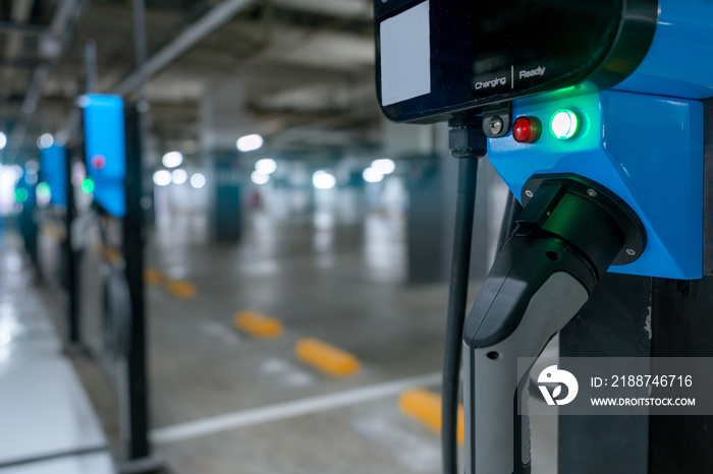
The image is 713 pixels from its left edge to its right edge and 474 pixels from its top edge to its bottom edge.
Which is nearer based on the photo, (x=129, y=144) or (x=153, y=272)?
(x=129, y=144)

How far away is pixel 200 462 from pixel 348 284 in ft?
17.9

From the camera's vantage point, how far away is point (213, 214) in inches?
583

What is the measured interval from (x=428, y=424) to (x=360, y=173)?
27.1 m

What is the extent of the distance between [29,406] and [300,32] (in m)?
6.59

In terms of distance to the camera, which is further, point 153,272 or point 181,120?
point 181,120

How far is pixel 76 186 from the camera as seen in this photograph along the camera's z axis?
15.0 feet

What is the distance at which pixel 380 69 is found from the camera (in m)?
0.83

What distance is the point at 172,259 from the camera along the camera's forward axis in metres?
11.2

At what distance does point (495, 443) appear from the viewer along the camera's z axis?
25.0 inches

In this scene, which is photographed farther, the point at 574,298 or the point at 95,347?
the point at 95,347

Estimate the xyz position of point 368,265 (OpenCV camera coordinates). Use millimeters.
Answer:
(201, 497, 10094)

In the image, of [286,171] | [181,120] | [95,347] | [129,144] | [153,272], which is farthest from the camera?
[286,171]

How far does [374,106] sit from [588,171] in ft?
48.3

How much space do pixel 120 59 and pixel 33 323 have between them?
7.18 m

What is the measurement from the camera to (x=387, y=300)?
695 cm

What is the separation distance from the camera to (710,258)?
0.68 meters

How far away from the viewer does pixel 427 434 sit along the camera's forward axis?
10.2ft

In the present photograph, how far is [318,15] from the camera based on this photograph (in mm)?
8398

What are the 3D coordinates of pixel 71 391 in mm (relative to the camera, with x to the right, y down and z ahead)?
(-1806, 979, 3736)

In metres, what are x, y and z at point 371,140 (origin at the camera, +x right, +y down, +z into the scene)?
(0.61, -3.96, 24.22)

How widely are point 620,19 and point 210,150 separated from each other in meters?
14.2

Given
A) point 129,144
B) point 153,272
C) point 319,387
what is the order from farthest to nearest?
point 153,272 → point 319,387 → point 129,144
